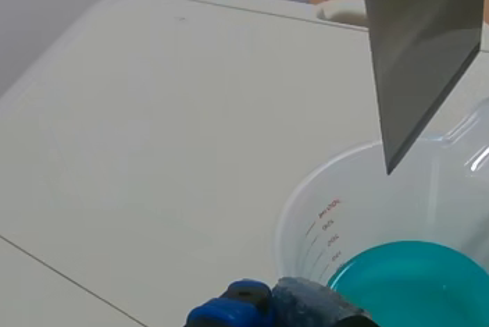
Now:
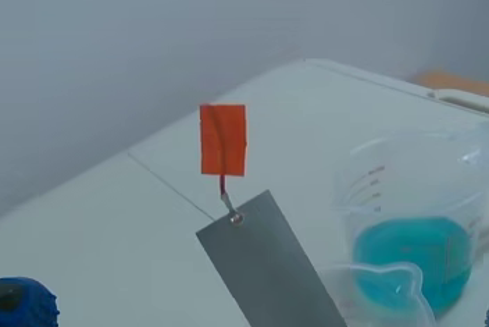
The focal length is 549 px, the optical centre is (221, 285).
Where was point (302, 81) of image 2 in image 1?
[138, 21]
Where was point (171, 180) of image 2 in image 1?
[2, 227]
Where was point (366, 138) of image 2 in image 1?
[259, 103]
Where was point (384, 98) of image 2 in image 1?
[260, 30]
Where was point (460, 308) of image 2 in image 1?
out of view
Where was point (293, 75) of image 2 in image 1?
[123, 13]
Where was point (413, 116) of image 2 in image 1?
[311, 54]
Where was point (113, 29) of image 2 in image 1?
out of view
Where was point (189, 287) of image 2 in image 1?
out of view
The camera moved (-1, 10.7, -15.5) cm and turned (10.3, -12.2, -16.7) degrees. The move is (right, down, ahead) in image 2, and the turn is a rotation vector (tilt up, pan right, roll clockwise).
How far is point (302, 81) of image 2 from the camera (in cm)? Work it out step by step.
Match in image 1: (138, 21)
Lens distortion: small
Corrected for the turn = (138, 21) rotated by (-10.3, 12.2, 16.7) degrees = (316, 137)
Disparity in y = 137 − 81 = 56 px
Pixels from centre = 137 − 285 = -148 px
Depth = (focal length × move down − pixels from centre × move ahead) ÷ disparity = (549 × 10.7 − (-148) × (-15.5)) ÷ 56 = (5874.3 − 2294) ÷ 56 = 3580.3 ÷ 56 = 63.9 cm
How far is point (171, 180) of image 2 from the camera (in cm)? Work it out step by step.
Match in image 1: (2, 227)
Lens distortion: small
Corrected for the turn = (2, 227) rotated by (-10.3, 12.2, 16.7) degrees = (139, 285)
Disparity in y = 285 − 180 = 105 px
Pixels from centre = 285 − 285 = 0 px
Depth = (focal length × move down − pixels from centre × move ahead) ÷ disparity = (549 × 10.7 − 0 × (-15.5)) ÷ 105 = (5874.3 − 0) ÷ 105 = 5874.3 ÷ 105 = 55.9 cm
